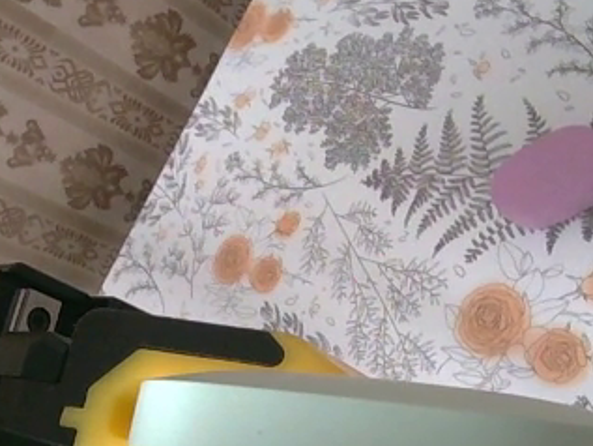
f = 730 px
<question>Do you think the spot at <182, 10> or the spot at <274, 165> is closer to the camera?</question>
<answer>the spot at <274, 165></answer>
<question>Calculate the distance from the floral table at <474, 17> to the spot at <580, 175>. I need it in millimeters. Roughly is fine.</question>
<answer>157 mm</answer>
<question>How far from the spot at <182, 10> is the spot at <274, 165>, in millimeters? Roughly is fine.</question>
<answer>232 mm</answer>
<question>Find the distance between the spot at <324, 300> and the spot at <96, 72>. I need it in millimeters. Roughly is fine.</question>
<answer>336 mm</answer>
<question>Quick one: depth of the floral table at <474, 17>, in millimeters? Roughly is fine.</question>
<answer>493 mm</answer>
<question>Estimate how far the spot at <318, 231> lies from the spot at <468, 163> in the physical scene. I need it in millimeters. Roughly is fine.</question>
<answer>110 mm</answer>
